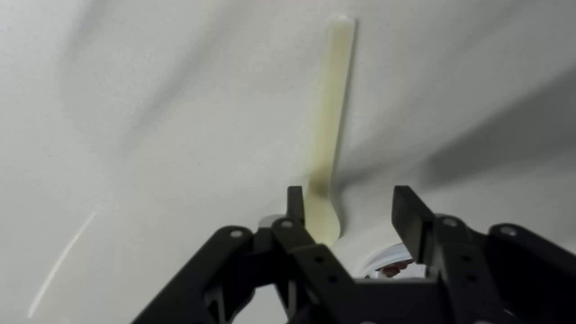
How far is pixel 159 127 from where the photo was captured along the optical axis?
17.3cm

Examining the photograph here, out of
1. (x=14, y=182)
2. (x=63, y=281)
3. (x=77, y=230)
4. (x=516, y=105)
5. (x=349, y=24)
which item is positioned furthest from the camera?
(x=63, y=281)

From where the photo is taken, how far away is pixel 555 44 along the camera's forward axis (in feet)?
0.465

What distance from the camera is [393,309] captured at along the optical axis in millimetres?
84

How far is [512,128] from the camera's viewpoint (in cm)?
17.0

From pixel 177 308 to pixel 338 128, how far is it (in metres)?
0.117

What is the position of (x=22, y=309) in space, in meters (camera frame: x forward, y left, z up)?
(0.312, 0.253, -0.137)

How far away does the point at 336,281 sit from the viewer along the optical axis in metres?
0.087

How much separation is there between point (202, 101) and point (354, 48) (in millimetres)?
76

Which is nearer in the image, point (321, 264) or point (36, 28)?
point (321, 264)

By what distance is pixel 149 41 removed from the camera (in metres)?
0.143

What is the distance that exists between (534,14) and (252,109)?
0.415ft

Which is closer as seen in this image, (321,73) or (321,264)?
(321,264)

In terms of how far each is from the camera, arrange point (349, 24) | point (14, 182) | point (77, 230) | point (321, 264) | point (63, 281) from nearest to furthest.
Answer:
point (321, 264)
point (349, 24)
point (14, 182)
point (77, 230)
point (63, 281)

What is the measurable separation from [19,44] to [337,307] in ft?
0.557

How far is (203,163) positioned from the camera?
0.189 meters

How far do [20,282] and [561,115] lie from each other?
15.77 inches

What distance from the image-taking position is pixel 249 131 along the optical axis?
6.86 inches

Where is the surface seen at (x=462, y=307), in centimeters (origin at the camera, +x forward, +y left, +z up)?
(7.6, -4.0, -3.3)

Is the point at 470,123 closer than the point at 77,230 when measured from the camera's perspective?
Yes

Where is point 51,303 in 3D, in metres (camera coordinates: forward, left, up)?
(0.306, 0.221, -0.129)

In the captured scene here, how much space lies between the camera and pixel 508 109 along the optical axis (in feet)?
0.534

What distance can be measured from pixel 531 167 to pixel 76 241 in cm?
30.2
